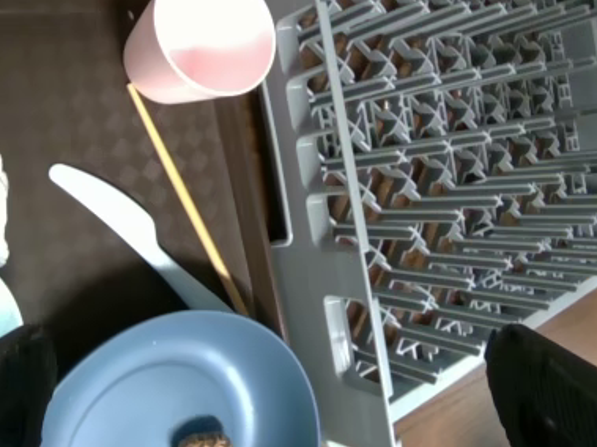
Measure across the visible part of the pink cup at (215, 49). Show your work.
Actual span ≈ 7.4 cm
Edges: (147, 6), (262, 78)
Span in pixels = √((262 - 147)² + (78 - 6)²) = 136 px
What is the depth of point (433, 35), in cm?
49.5
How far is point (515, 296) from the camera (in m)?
0.53
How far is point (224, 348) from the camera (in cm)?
33.9
